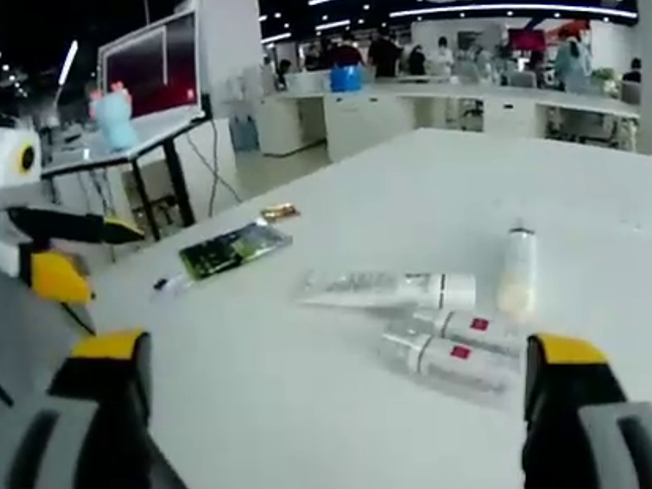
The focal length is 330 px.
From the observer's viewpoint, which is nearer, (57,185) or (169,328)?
(169,328)

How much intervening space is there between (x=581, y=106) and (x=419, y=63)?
3173mm

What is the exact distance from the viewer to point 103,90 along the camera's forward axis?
64.8cm

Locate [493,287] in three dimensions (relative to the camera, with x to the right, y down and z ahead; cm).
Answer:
(18.8, 5.5, 34.1)

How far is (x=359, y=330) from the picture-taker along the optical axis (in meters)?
0.319

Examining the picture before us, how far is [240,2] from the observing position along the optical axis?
3.601m

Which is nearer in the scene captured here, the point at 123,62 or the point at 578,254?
the point at 578,254

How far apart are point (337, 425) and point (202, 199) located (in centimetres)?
206.7

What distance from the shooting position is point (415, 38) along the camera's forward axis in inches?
175.10

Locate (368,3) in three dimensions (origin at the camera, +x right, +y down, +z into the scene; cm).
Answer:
(70.3, -393.2, 437.3)

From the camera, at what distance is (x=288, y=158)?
3688 mm

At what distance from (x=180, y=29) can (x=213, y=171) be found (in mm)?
1504

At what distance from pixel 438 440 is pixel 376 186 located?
1.719ft

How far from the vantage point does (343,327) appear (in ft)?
1.070

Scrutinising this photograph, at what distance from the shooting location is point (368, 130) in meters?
2.833

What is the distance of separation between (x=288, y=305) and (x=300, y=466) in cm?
19.2

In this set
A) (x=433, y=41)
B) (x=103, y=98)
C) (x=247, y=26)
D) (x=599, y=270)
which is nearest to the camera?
(x=599, y=270)

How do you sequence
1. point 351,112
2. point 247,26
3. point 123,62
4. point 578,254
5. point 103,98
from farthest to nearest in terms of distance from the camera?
point 247,26, point 351,112, point 123,62, point 103,98, point 578,254

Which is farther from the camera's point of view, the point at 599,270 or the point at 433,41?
the point at 433,41

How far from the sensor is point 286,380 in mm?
273

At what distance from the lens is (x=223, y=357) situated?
30.0 cm

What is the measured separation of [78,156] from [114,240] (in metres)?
0.398

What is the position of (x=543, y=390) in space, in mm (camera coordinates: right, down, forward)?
(57, 42, 69)
